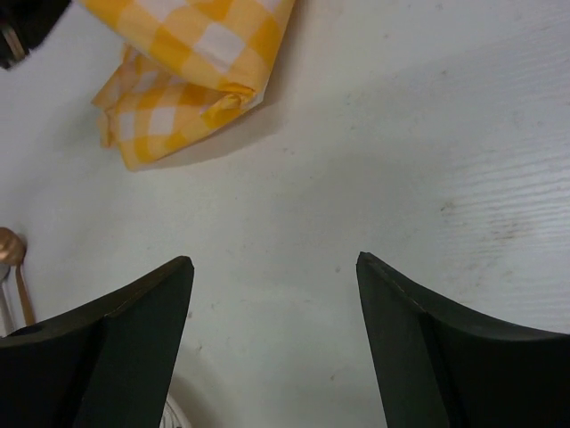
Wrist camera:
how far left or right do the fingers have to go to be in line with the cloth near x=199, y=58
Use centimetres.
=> 5 centimetres to the left
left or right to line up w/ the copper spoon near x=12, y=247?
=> Left
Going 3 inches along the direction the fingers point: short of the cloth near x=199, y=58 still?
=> Yes
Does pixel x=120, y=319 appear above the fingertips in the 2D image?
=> No
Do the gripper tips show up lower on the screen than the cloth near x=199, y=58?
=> Yes
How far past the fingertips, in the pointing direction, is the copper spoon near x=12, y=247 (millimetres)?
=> 166 millimetres
